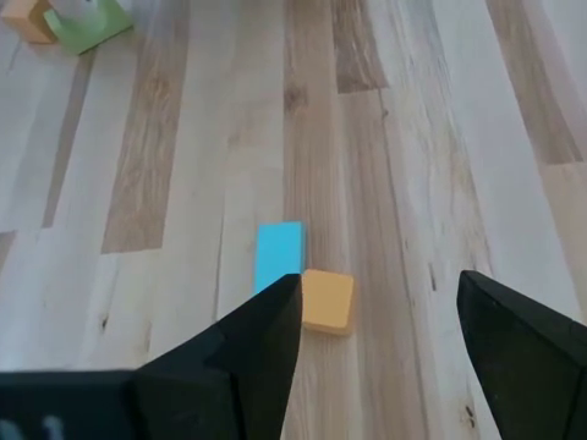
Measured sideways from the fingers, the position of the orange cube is 20 millimetres to the left.
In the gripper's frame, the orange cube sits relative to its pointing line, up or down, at 60 millimetres down.
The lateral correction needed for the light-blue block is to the left.
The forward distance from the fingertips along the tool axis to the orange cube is 89 millimetres.
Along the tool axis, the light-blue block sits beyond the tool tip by 126 millimetres.
